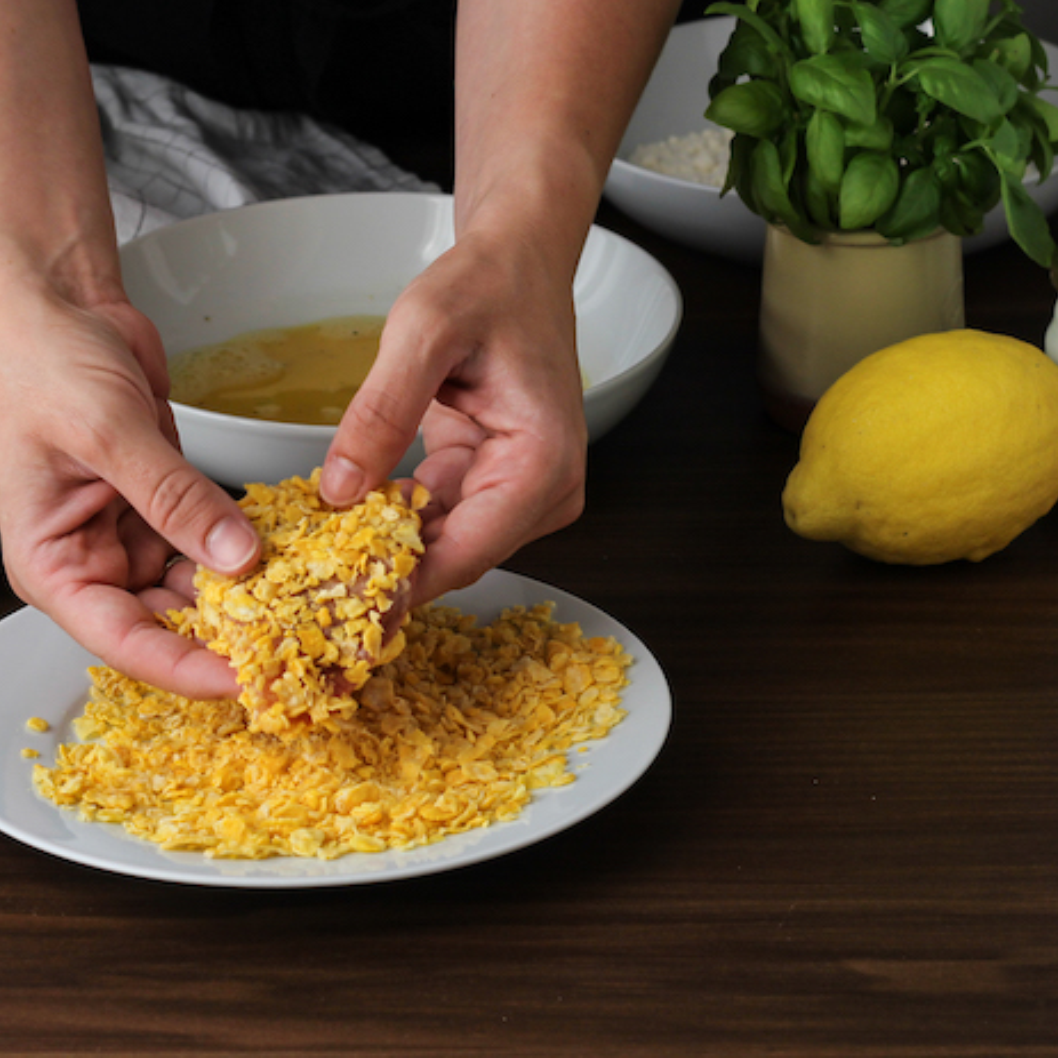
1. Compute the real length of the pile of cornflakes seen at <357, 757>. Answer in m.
approximately 0.164 meters
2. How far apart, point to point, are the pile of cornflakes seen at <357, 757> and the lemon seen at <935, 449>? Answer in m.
approximately 0.212 meters
